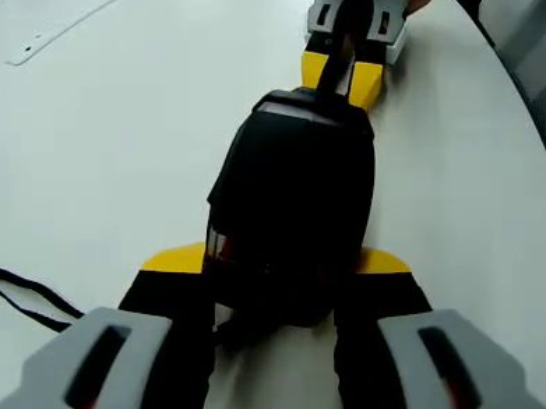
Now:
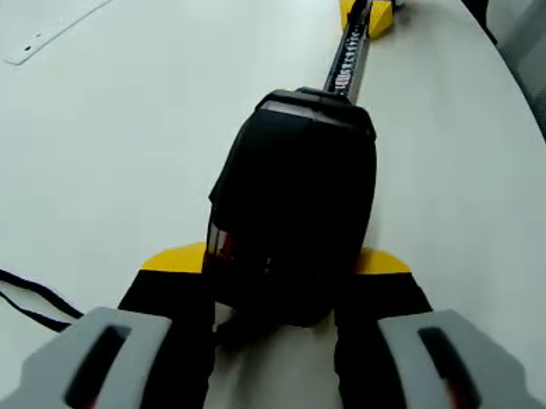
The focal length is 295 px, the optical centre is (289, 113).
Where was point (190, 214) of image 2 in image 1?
[188, 215]
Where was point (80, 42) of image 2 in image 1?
[80, 43]
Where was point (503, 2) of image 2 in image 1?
[501, 4]
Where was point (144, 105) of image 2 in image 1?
[144, 106]
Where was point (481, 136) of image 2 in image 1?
[479, 138]
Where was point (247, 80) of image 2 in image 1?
[245, 80]
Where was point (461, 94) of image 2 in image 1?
[459, 96]
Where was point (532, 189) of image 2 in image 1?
[530, 190]
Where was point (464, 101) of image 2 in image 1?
[462, 103]
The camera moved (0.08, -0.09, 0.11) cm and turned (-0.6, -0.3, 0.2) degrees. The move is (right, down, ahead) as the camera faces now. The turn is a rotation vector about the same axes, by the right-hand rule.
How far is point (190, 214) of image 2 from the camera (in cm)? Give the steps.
Same point in image 1: (188, 215)
Lens distortion: too large to triangulate
Depth by eye ≈ 14.3 cm
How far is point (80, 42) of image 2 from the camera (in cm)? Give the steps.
Same point in image 1: (80, 43)
Lens distortion: too large to triangulate
Depth by eye ≈ 27.3 cm
